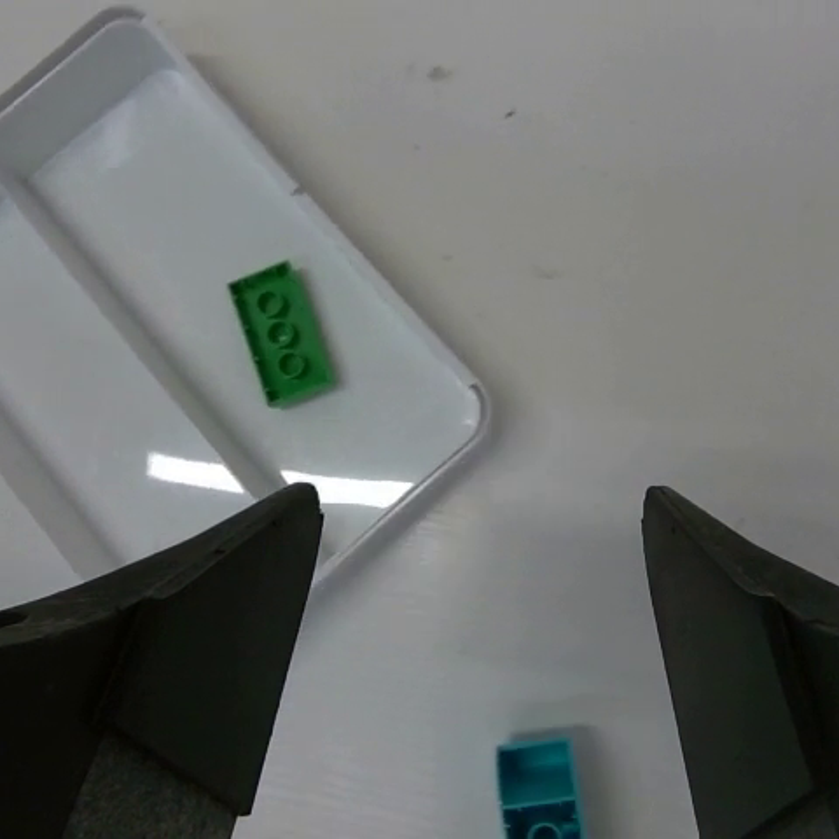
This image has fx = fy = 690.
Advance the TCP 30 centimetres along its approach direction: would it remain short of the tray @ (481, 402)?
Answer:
no
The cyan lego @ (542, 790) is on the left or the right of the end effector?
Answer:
right
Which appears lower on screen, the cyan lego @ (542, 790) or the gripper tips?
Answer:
the cyan lego @ (542, 790)
